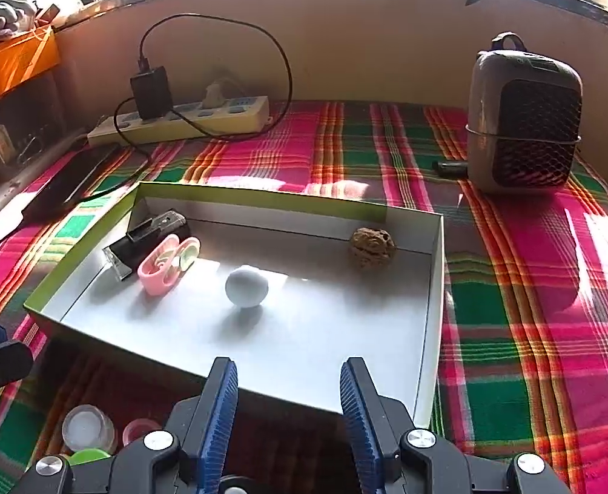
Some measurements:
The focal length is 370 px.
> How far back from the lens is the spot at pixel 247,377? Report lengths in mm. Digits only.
190
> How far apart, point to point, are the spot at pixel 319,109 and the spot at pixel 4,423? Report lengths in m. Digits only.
0.50
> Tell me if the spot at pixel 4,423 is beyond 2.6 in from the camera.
yes
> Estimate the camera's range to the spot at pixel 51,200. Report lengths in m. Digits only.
0.34
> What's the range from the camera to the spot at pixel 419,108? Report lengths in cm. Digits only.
50
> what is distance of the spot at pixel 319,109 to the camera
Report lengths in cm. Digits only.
50
